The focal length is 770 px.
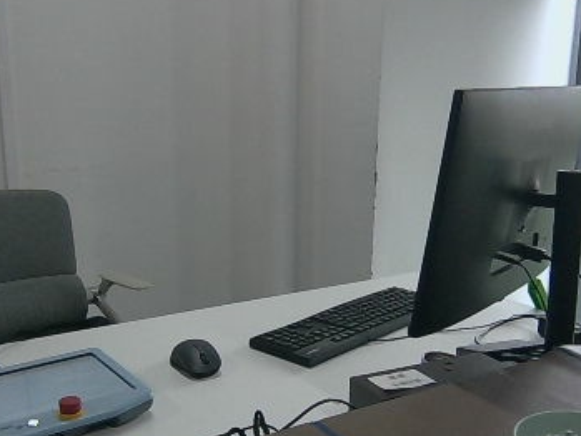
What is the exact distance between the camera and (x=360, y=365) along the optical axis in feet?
4.180

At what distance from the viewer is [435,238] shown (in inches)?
37.71

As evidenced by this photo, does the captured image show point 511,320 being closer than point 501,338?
No

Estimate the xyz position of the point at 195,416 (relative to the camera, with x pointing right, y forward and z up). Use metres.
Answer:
(-0.134, 1.071, -0.280)

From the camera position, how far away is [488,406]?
88.4 cm

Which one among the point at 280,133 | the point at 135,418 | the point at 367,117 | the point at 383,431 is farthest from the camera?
the point at 280,133

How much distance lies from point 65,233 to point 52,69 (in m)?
0.601

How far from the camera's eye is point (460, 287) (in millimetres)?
1051

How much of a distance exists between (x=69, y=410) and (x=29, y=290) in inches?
48.21

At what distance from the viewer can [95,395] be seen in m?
1.077

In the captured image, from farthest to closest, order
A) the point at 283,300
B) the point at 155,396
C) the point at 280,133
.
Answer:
the point at 280,133
the point at 283,300
the point at 155,396

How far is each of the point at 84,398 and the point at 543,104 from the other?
2.570 feet

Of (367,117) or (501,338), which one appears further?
(367,117)

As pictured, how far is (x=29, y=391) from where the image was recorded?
1.085 meters

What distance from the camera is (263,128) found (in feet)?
9.062

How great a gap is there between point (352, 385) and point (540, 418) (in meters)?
0.349

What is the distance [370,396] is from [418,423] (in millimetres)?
180

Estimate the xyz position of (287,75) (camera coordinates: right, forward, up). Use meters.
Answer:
(-0.012, 2.635, 0.475)

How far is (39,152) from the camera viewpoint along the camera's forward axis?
253.6cm

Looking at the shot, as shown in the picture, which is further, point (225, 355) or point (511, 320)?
point (511, 320)

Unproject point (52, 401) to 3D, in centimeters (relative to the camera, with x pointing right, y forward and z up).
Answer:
(-33.1, 105.5, -25.5)

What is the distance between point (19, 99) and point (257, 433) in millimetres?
1894

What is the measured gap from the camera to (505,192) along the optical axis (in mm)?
1093
